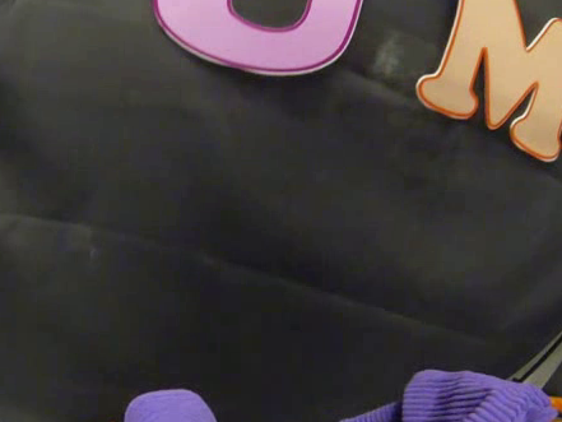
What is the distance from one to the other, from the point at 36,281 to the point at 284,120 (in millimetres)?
446

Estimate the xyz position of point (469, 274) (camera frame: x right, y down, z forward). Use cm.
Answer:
(33.1, 10.8, 63.9)

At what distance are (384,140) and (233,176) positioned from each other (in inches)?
8.35

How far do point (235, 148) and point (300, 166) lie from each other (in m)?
0.09

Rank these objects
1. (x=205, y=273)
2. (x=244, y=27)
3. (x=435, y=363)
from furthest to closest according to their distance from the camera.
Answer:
(x=435, y=363), (x=205, y=273), (x=244, y=27)

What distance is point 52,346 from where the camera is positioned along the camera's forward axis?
56.4 centimetres

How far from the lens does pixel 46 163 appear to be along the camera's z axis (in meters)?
0.47

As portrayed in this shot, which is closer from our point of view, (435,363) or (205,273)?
(205,273)

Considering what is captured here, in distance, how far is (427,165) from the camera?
55.8cm

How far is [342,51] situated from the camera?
488mm

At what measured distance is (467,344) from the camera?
26.18 inches

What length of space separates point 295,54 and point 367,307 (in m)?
0.43

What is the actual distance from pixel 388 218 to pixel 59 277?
1.612ft

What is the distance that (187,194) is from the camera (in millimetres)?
521

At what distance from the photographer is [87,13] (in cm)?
42.0

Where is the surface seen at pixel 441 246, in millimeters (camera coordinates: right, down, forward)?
(258, 55, 608)

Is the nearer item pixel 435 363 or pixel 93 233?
pixel 93 233

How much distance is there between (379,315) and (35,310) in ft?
1.83

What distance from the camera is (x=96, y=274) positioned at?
533 mm

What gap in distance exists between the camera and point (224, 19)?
0.46m

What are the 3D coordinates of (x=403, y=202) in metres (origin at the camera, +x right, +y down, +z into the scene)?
(0.179, -0.017, 0.574)

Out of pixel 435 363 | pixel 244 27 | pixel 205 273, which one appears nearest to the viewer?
pixel 244 27

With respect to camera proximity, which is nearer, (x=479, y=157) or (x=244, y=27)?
(x=244, y=27)
